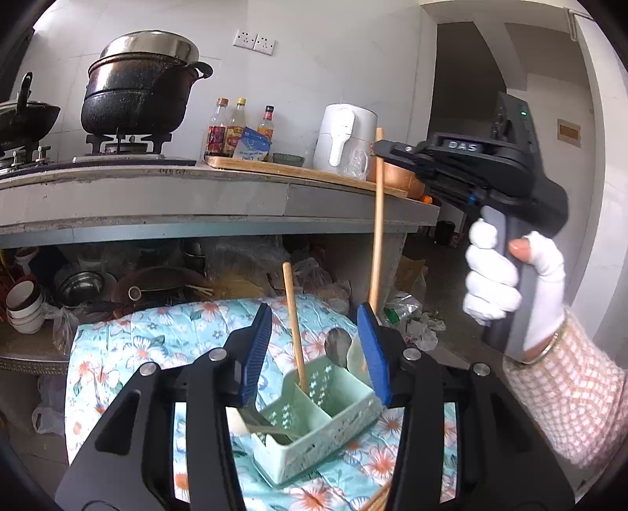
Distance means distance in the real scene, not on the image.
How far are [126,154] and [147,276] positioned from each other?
0.34m

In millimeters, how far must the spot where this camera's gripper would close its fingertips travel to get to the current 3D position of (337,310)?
603

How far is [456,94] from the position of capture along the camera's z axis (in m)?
3.19

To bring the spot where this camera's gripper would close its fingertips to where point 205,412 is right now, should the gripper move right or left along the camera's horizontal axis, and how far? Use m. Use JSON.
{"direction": "left", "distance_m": 0.030}

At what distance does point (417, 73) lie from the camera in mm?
1227

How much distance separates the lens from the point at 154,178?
265 millimetres

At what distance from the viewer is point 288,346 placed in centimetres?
38.6

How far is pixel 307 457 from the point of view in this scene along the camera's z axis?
0.17 metres

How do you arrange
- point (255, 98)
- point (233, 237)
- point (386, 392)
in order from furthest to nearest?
point (255, 98) > point (233, 237) > point (386, 392)

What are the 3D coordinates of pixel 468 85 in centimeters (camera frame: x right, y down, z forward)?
(255.2, -274.5, 269.4)

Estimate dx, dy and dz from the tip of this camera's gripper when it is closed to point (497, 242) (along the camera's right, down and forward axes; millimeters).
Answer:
(138, -40, 14)

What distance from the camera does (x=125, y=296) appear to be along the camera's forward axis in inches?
17.72

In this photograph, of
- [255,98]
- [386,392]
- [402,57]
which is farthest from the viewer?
[402,57]

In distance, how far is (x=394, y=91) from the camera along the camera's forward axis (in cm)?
117.8

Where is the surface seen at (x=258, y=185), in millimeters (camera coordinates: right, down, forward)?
(-91, -102, 366)

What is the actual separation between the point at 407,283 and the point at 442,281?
1346 mm

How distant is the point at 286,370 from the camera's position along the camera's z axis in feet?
1.13

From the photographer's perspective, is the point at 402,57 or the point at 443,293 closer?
the point at 402,57

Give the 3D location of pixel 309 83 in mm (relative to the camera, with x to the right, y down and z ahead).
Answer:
(-26, -739, 891)

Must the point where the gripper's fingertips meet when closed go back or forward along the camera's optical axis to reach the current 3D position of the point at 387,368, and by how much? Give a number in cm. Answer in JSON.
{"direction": "back", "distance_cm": 5.6}

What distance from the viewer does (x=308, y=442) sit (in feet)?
0.47

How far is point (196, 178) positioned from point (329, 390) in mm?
333

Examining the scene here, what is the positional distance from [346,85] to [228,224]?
1.02 m

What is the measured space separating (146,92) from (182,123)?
0.45 m

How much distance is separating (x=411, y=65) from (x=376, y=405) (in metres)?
1.81

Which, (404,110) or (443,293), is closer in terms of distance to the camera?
(404,110)

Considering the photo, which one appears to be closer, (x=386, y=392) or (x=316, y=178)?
(x=386, y=392)
